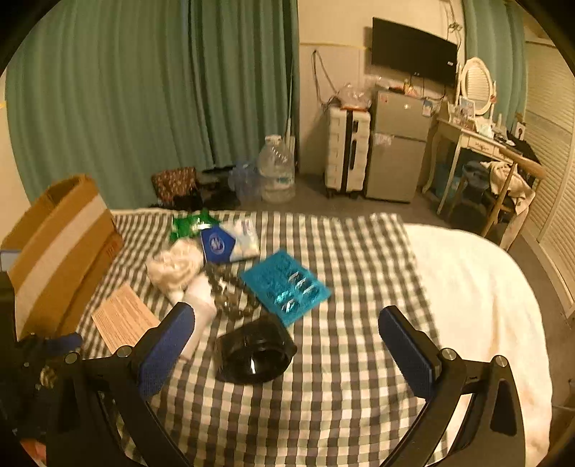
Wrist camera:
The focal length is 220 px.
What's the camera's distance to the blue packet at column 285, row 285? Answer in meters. 0.247
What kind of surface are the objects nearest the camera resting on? They are resting on a table or bed-like surface covered with a dark and light checked cloth.
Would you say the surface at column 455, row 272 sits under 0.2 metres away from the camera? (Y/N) N
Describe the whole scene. Black gripper fingers reach over a checked cloth holding a small cluster of items, including a flat teal item, a blue and white packet and a dark rounded object. A brown box stands at the left edge. Behind are green curtains, a large clear water bottle, a pale suitcase, a small fridge, a wall-mounted screen and a dressing table with a mirror.
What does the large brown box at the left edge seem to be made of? Cardboard
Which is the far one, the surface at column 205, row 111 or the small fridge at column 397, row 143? surface at column 205, row 111
